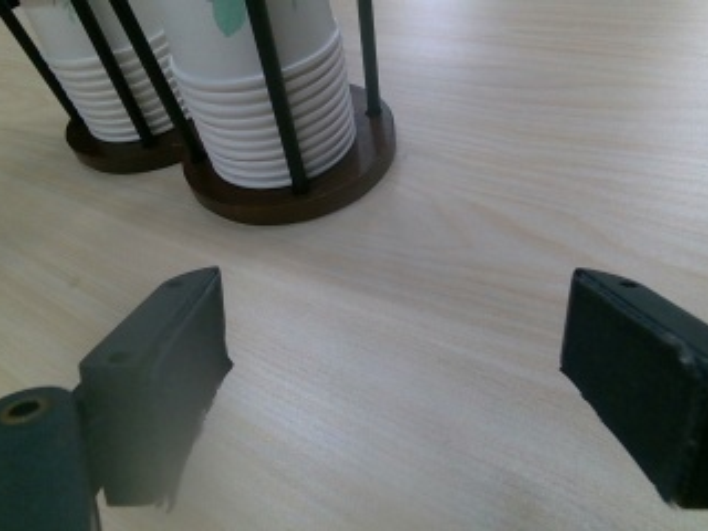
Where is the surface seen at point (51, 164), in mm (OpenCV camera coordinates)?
(-175, -58, 276)

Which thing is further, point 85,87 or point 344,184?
point 85,87

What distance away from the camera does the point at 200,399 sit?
8.4 centimetres

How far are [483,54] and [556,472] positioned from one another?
24.3cm

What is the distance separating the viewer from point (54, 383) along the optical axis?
0.175 m

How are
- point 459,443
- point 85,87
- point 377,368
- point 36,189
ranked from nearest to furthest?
1. point 459,443
2. point 377,368
3. point 85,87
4. point 36,189

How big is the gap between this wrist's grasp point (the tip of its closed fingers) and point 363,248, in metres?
0.088

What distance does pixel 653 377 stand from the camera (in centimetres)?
7.2

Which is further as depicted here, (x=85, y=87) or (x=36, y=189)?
(x=36, y=189)

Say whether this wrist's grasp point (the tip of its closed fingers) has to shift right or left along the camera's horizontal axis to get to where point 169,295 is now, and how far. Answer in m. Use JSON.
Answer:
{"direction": "left", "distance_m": 0.041}

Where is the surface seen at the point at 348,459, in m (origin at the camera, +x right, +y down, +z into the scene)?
(-0.002, 0.058, 0.144)

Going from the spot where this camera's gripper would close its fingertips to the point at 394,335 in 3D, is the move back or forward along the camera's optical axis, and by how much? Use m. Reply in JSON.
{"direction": "forward", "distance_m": 0.058}

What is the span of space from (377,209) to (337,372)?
0.081m

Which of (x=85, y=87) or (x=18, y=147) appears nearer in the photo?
(x=85, y=87)

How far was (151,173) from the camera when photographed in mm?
256

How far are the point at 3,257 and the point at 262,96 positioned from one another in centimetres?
15.5

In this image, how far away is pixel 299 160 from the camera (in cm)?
19.8

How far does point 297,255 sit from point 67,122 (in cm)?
21.1

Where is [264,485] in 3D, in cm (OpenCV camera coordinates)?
(-2.7, 6.5, 14.2)

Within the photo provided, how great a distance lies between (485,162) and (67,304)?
0.638 feet

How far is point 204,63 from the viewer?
17.5cm

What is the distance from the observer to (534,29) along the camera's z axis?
302 mm

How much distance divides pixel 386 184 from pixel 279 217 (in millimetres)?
52

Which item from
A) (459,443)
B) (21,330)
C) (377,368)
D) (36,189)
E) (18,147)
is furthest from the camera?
(18,147)

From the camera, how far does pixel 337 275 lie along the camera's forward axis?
0.628 feet

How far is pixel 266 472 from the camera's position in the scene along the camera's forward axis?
145 millimetres

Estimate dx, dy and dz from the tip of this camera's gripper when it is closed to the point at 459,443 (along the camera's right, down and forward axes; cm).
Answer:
(2.3, 4.6, 3.0)
